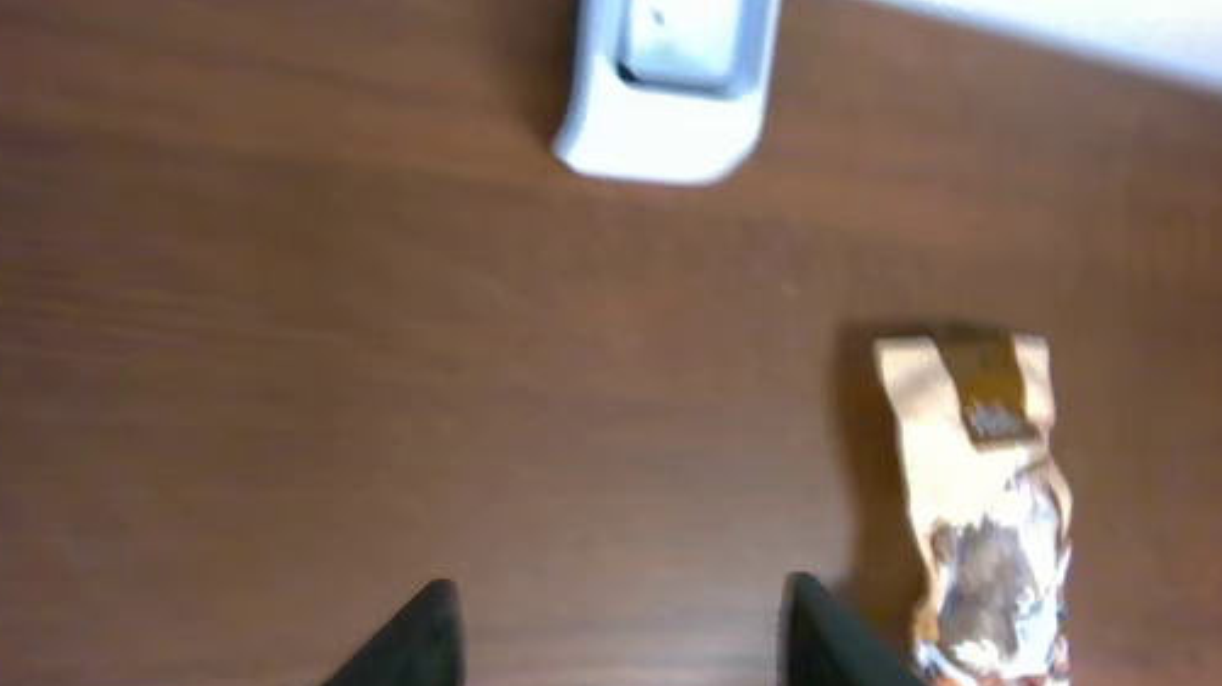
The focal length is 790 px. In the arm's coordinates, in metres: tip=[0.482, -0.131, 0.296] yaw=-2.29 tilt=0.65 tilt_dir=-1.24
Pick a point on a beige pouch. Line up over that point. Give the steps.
Beige pouch: pixel (970, 388)
Going straight down, the gripper lands at: (400, 464)
Error right in the image ~ 0.321 m
Error up in the image ~ 0.043 m
Image right, in the arm's axes = (cos(yaw), sin(yaw)) = (cos(-2.29), sin(-2.29)) = (-0.659, -0.752)
Image up, in the arm's axes = (-sin(yaw), cos(yaw)) = (0.752, -0.659)
Move = error right * image right + error up * image up = 0.321 * (-0.659, -0.752) + 0.043 * (0.752, -0.659) = (-0.179, -0.270) m
New position = tip + move = (0.482, -0.131) + (-0.179, -0.270) = (0.303, -0.401) m
Length of the move = sqrt((-0.179)**2 + (-0.270)**2) = 0.324 m
Lined up before the move (within 0.02 m)? 0.324 >= 0.02, so no
